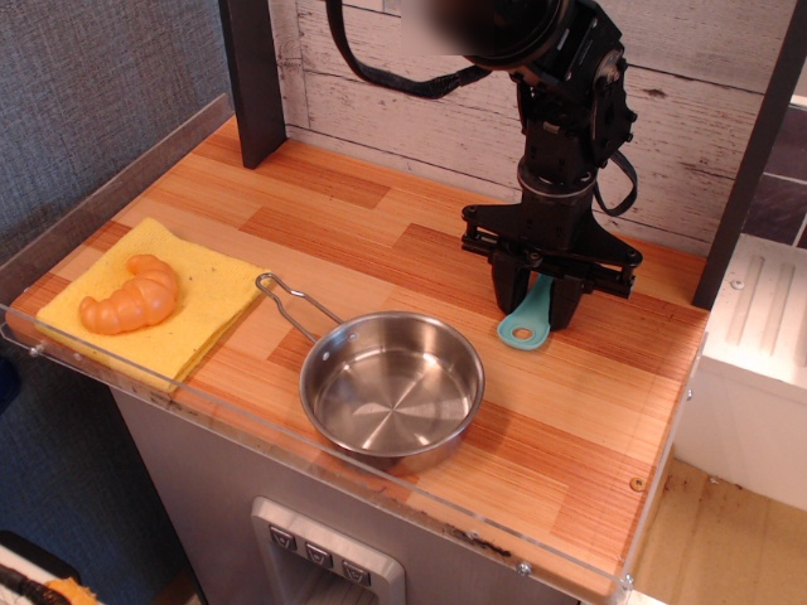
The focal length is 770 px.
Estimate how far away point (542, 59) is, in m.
0.304
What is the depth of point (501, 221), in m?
0.437
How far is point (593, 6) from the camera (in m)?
0.305
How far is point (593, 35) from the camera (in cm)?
31.4
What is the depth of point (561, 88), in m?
0.317
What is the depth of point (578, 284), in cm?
42.5
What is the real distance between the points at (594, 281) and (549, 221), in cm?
5.0
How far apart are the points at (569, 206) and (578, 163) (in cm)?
2.6
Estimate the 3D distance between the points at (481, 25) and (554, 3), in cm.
2.8
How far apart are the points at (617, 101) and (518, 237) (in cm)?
9.9
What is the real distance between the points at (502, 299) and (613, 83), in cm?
16.2
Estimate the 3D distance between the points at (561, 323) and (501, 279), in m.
0.045
